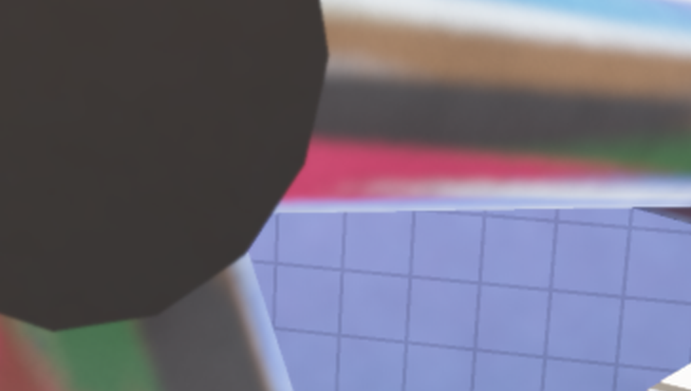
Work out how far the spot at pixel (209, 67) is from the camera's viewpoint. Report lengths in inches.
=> 10.8 in
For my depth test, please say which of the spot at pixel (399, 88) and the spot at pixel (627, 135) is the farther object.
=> The spot at pixel (627, 135)
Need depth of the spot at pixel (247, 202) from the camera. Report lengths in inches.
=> 11.2 in
